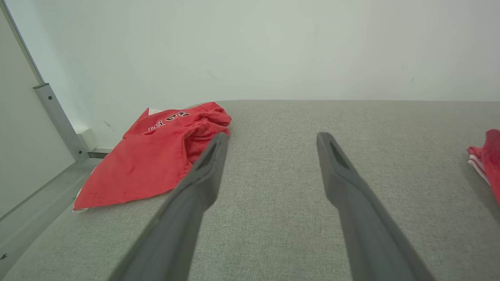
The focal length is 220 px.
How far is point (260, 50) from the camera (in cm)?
62.9
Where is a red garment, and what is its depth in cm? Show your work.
Pixel: (146, 165)
Opposite edges: (104, 205), (205, 103)
Size in pixels = √((205 − 104)² + (205 − 103)²) = 144 px
Actual size ≈ 20.7 cm
Distance = focal length × actual size ÷ size in pixels = 220 × 20.7 ÷ 144 = 31.6 cm
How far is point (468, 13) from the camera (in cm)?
51.2
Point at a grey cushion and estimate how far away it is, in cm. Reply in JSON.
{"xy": [270, 245], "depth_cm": 21.4}
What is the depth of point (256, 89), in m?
0.686
